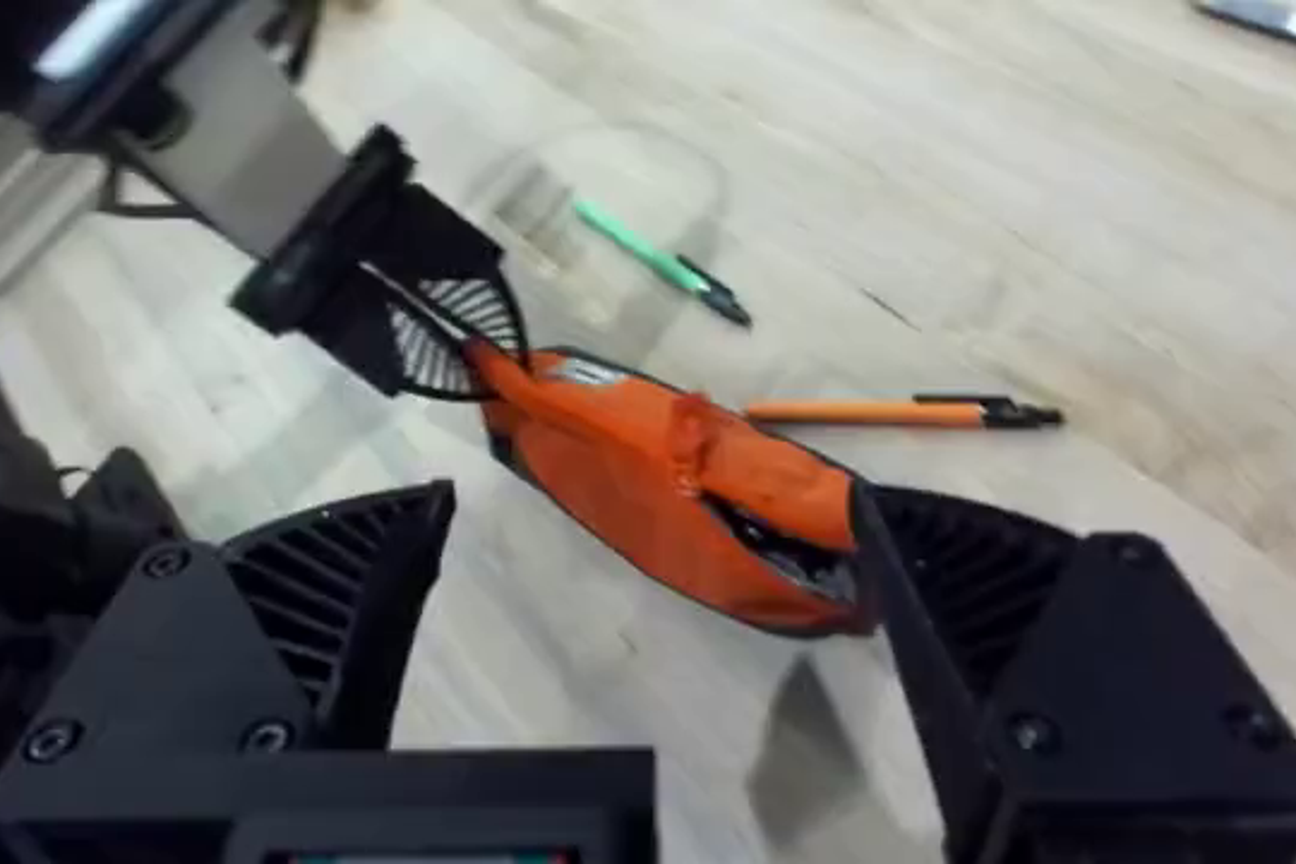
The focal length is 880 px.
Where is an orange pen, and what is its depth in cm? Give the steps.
Location: (956, 411)
Opposite edges: (750, 404), (1061, 414)
Apparent span = √((1061 − 750)² + (414 − 404)²) = 311 px
Physical span ≈ 14.3 cm
Depth = focal length × physical span / apparent span = 880 × 14.3 / 311 = 40.5 cm
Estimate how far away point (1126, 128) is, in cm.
42.7
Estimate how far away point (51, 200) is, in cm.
76.9
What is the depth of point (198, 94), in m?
0.29
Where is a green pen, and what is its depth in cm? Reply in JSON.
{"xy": [673, 267], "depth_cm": 49.1}
